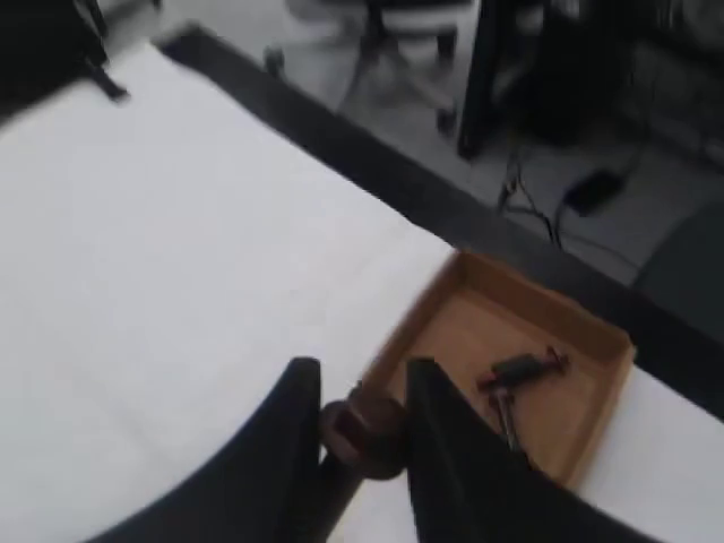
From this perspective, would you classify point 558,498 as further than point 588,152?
No

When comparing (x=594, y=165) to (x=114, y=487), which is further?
(x=594, y=165)

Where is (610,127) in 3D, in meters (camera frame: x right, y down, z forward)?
(0.768, -0.370, 1.729)

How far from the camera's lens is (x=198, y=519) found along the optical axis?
0.06 metres

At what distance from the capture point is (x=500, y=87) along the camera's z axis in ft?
5.62

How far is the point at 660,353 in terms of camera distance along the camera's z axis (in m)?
0.47

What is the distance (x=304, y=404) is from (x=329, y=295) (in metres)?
0.40

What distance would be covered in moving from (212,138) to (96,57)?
2.042ft

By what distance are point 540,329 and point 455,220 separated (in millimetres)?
136

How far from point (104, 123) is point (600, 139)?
4.870ft

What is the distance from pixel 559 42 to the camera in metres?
1.45

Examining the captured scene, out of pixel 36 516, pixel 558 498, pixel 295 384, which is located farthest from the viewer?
pixel 36 516

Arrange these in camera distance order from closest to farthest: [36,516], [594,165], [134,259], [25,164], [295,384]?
[295,384] → [36,516] → [134,259] → [25,164] → [594,165]

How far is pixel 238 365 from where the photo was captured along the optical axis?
0.45 metres

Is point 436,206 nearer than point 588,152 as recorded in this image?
Yes

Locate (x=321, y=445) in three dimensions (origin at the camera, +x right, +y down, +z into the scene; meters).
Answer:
(-0.008, 0.041, 0.114)

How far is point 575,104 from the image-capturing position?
5.066 feet

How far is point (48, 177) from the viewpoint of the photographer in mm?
576

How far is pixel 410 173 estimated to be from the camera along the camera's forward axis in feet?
1.92

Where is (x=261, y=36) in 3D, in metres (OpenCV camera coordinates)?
(-0.363, -0.760, 2.018)

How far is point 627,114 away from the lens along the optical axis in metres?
1.76

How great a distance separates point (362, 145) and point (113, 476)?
389mm

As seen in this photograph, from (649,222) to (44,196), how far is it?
1.45 meters
